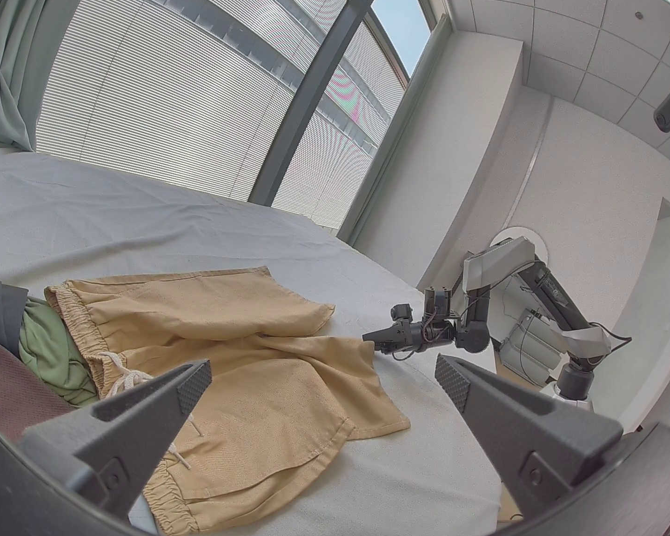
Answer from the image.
Depth-wise, of the spot at pixel [284, 337] and the spot at pixel [262, 194], the nearer is the spot at pixel [284, 337].
Relative to the camera, the spot at pixel [378, 441] sits at a depth of 12.3 inches.
The depth at the spot at pixel [212, 196] is 42.2 inches.
